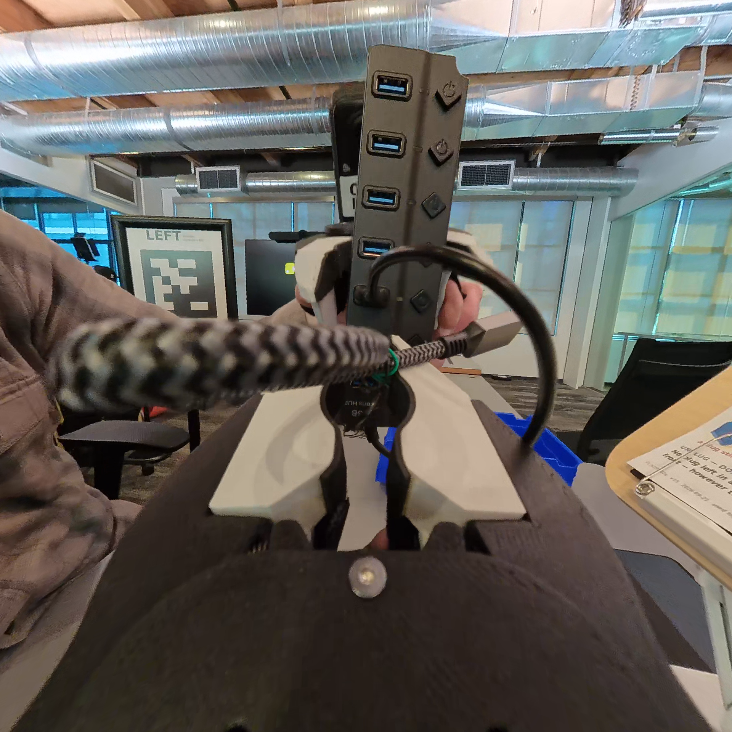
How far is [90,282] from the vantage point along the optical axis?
0.35 m

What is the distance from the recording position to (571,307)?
4.77 meters

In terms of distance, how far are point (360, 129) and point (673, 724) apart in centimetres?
26.1

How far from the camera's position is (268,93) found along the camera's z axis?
10.611ft

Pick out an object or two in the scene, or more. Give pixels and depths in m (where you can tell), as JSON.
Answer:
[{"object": "hub", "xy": [400, 178], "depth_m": 0.126}, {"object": "black-and-white braided USB cable", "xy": [222, 360]}, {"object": "black cable", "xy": [511, 285]}, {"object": "blue bin", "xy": [554, 447], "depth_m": 0.517}]

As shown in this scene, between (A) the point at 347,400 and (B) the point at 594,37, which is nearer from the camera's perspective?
(A) the point at 347,400

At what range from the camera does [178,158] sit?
456.3 cm

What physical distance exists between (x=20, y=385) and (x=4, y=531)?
12.7 cm

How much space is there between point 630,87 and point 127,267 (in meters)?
3.88

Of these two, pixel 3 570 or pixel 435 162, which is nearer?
pixel 435 162

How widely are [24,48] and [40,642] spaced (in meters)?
4.21

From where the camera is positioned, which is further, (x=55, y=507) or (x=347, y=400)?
(x=55, y=507)

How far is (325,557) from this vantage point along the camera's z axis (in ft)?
0.17

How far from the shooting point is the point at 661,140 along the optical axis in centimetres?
292.0

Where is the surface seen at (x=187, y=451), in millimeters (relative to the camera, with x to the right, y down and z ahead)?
(-1227, 589, 2115)

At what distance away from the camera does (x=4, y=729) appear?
215 mm

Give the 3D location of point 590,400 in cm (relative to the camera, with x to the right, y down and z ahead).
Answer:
(289.5, 44.5, 396.3)

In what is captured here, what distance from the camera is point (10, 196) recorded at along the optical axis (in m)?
4.38
